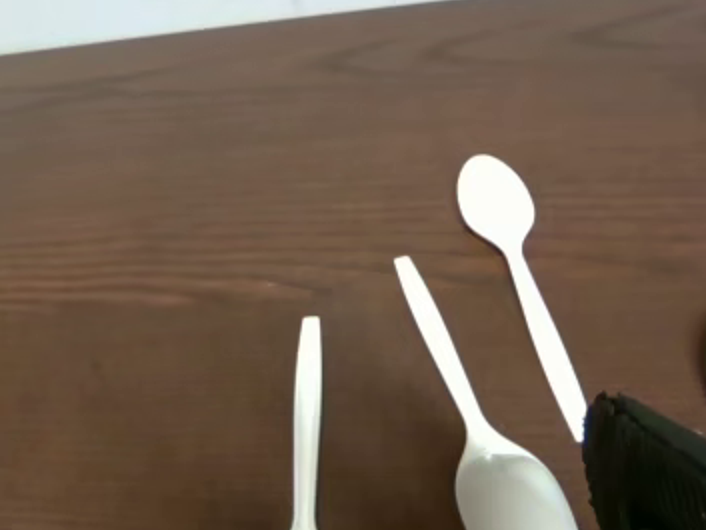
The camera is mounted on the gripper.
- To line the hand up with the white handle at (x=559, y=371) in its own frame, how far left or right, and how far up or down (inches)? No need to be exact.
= right by 5, then down by 4
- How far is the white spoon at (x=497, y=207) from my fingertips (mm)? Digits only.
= 282
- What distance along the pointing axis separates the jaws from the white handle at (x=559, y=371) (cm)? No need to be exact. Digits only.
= 14
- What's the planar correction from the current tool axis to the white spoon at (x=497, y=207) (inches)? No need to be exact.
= right by 5, then down by 3
